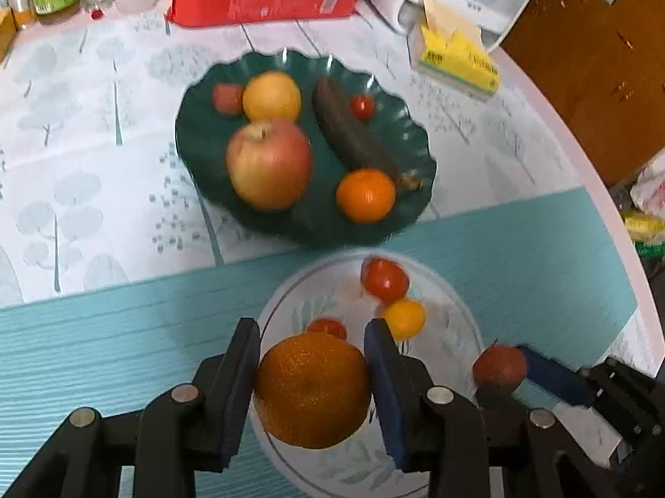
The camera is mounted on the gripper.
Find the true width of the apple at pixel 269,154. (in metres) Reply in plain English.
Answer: In reality, the apple at pixel 269,154 is 0.060 m wide.
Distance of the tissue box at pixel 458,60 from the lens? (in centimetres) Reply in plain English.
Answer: The depth of the tissue box at pixel 458,60 is 41.0 cm.
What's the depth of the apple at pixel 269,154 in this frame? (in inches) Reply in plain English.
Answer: Measured from the camera, the apple at pixel 269,154 is 9.0 in away.
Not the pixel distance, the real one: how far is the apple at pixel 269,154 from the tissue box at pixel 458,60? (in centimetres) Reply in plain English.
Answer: The actual distance between the apple at pixel 269,154 and the tissue box at pixel 458,60 is close to 35.7 cm.
